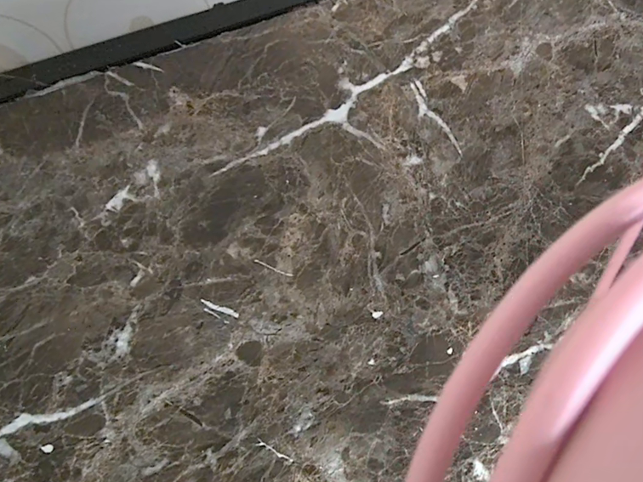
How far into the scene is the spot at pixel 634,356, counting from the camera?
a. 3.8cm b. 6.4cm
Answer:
b. 6.4cm
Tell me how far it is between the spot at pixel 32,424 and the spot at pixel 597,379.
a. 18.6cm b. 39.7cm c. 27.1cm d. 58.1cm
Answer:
b. 39.7cm
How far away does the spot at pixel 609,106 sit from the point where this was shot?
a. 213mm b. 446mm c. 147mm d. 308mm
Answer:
b. 446mm
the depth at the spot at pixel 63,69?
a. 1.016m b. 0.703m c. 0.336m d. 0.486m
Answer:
d. 0.486m
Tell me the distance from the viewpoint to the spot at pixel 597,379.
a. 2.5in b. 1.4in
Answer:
a. 2.5in
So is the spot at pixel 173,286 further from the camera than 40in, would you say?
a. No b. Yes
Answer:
a. No
